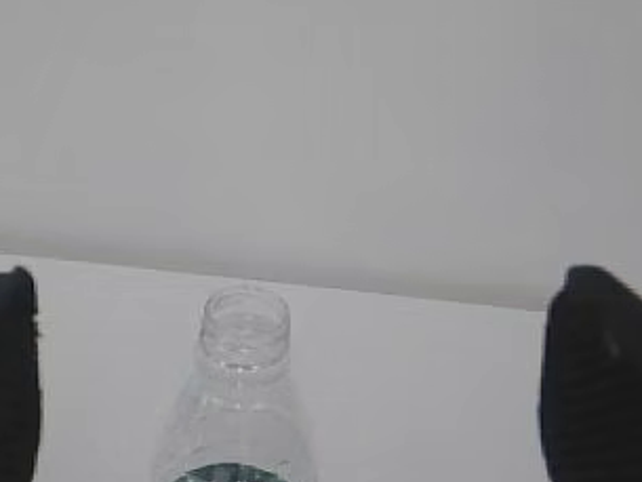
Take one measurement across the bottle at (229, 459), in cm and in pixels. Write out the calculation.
Real size ≈ 5.3 cm
Edges: (157, 457), (313, 462)
Size in the image = √((313 − 157)² + (462 − 457)²) = 156 px
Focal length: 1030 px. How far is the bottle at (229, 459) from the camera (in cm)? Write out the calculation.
Distance = focal length × real size ÷ size in the image = 1030 × 5.3 ÷ 156 = 35.0 cm
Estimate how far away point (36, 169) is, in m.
0.65
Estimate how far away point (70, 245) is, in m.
0.67
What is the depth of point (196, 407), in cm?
34.3
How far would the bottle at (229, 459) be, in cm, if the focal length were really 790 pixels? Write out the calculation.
Distance = focal length × real size ÷ size in the image = 790 × 5.3 ÷ 156 = 26.8 cm
